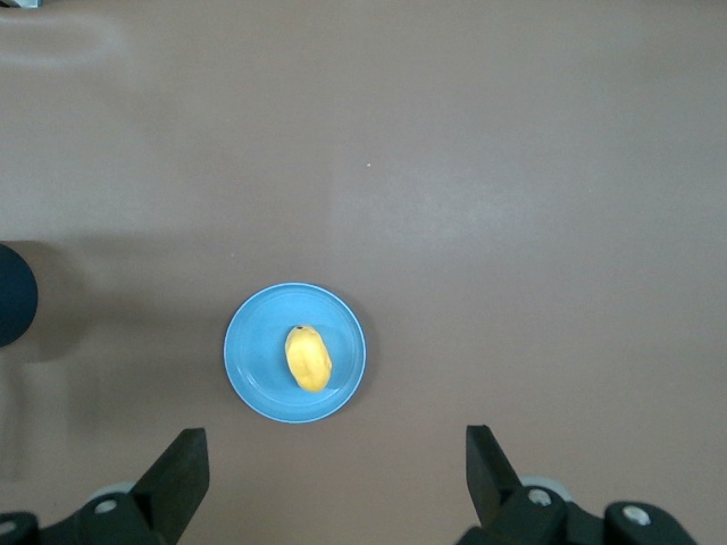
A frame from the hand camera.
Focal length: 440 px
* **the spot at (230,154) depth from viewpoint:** 62 cm.
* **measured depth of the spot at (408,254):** 62 cm.
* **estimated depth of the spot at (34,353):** 63 cm.
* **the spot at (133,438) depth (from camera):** 64 cm.
